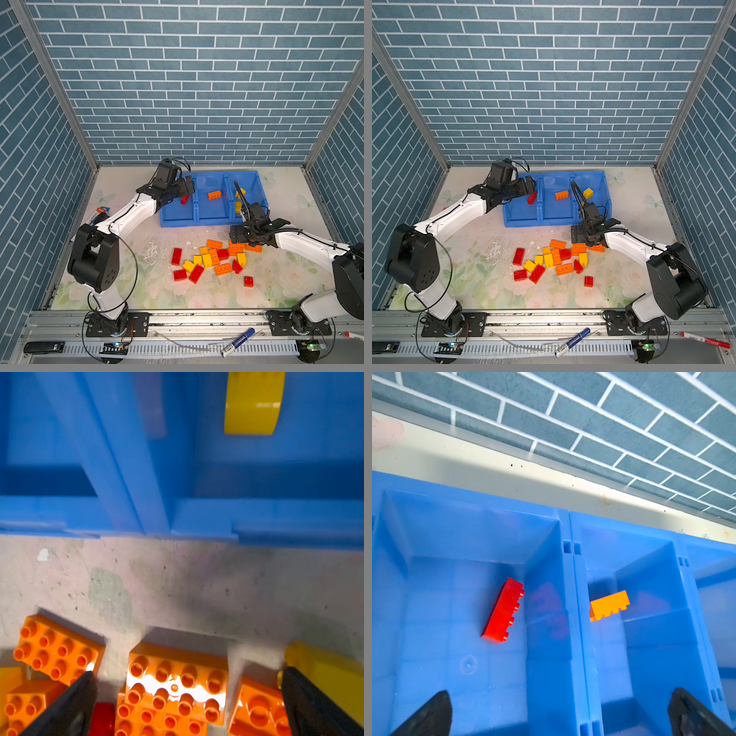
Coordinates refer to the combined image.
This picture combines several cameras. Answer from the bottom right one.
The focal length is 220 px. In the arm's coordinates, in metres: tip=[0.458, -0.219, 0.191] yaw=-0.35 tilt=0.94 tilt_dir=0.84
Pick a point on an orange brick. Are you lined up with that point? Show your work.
Orange brick: at (609, 605)
Spot straight below the gripper: (488, 672)
Gap right in the picture ≈ 0.142 m
Gap up in the picture ≈ 0.074 m
Picture right, in the arm's axes = (cos(yaw), sin(yaw)) = (cos(-0.35), sin(-0.35)) = (0.939, -0.343)
Picture up, in the arm's axes = (-sin(yaw), cos(yaw)) = (0.343, 0.939)
Move = gap right × picture right + gap up × picture up = 0.142 × (0.939, -0.343) + 0.074 × (0.343, 0.939) = (0.159, 0.021) m
Target = tip + move = (0.458, -0.219) + (0.159, 0.021) = (0.617, -0.198) m
Distance to move = √(0.159² + 0.021²) = 0.160 m
Lined up (within 0.02 m)? 0.160 ≥ 0.02, so no
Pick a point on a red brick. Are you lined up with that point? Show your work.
Red brick: at (503, 611)
Spot straight below the gripper: (488, 672)
Gap right in the picture ≈ 0.005 m
Gap up in the picture ≈ 0.058 m
Picture right, in the arm's axes = (cos(yaw), sin(yaw)) = (cos(-0.35), sin(-0.35)) = (0.939, -0.343)
Picture up, in the arm's axes = (-sin(yaw), cos(yaw)) = (0.343, 0.939)
Move = gap right × picture right + gap up × picture up = 0.005 × (0.939, -0.343) + 0.058 × (0.343, 0.939) = (0.025, 0.053) m
Target = tip + move = (0.458, -0.219) + (0.025, 0.053) = (0.483, -0.166) m
Distance to move = √(0.025² + 0.053²) = 0.059 m
Lined up (within 0.02 m)? 0.059 ≥ 0.02, so no
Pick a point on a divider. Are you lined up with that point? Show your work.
Divider: at (573, 628)
Spot straight below the gripper: (488, 672)
Gap right in the picture ≈ 0.043 m
Gap up in the picture ≈ 0.034 m
Picture right, in the arm's axes = (cos(yaw), sin(yaw)) = (cos(-0.35), sin(-0.35)) = (0.939, -0.343)
Picture up, in the arm's axes = (-sin(yaw), cos(yaw)) = (0.343, 0.939)
Move = gap right × picture right + gap up × picture up = 0.043 × (0.939, -0.343) + 0.034 × (0.343, 0.939) = (0.052, 0.017) m
Target = tip + move = (0.458, -0.219) + (0.052, 0.017) = (0.510, -0.202) m
Distance to move = √(0.052² + 0.017²) = 0.055 m
Lined up (within 0.02 m)? 0.055 ≥ 0.02, so no
